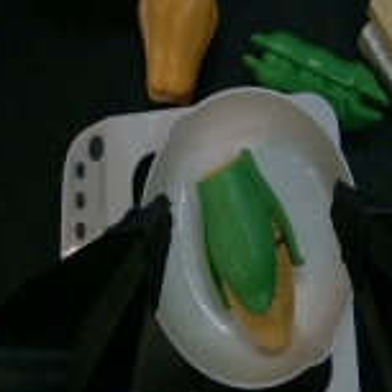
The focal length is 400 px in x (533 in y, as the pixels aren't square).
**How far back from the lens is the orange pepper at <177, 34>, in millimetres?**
277

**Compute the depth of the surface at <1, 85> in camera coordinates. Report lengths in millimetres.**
344

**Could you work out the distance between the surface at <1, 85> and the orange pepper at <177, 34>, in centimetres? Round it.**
16

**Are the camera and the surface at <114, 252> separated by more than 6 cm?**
yes

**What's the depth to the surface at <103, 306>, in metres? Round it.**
0.09

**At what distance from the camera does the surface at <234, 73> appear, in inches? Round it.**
12

